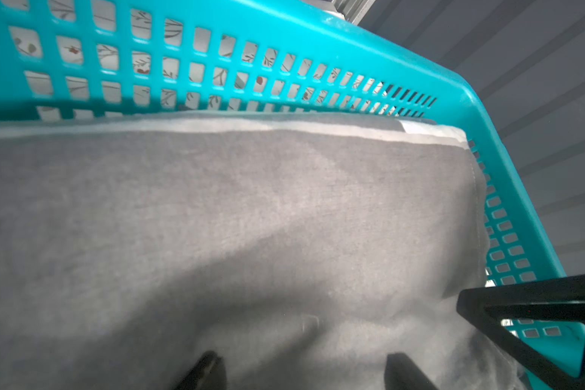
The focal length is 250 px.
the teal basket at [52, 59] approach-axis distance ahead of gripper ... 4 cm
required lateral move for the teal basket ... left
